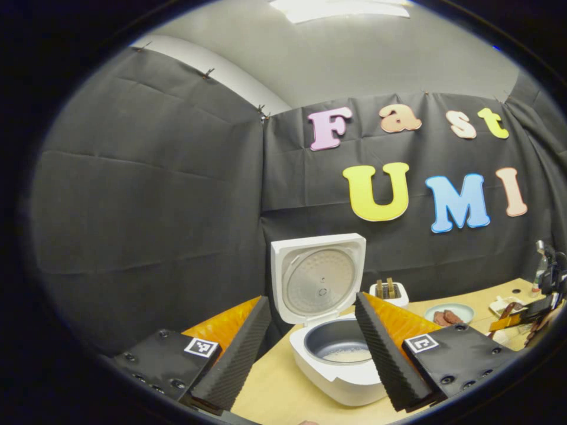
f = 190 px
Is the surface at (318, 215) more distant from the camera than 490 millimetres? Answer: yes
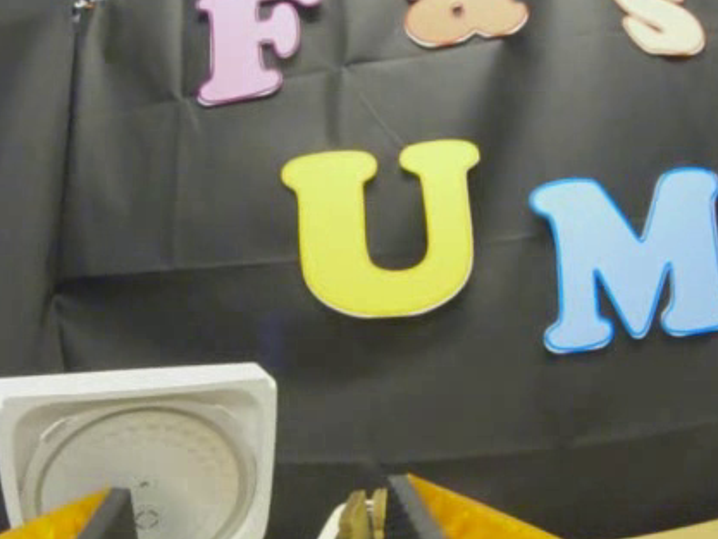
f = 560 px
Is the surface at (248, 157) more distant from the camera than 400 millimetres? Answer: yes
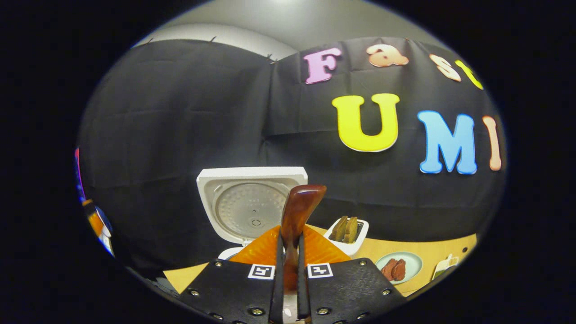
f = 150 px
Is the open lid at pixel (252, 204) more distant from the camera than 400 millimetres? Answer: no
